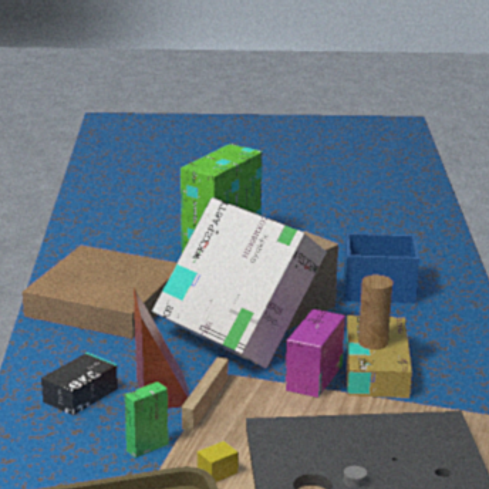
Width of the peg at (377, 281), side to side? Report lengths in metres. 0.029
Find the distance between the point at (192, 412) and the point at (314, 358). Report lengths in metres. 0.127
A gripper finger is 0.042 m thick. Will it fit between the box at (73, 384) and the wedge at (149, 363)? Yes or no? no
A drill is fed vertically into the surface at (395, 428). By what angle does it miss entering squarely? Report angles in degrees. 0
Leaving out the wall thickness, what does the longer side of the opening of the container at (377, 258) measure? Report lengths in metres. 0.069
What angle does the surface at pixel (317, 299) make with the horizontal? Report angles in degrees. 90
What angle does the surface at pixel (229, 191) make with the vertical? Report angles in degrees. 0
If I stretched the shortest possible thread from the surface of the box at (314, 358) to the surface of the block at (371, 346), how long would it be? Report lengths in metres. 0.005
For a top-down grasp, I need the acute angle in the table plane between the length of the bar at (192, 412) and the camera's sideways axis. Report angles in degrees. 72
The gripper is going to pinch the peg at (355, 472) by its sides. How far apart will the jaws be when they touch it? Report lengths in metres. 0.019
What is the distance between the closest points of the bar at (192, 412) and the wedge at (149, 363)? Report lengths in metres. 0.004
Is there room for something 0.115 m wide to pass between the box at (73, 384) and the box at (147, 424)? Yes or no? no
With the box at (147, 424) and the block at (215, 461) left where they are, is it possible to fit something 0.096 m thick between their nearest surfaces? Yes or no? no
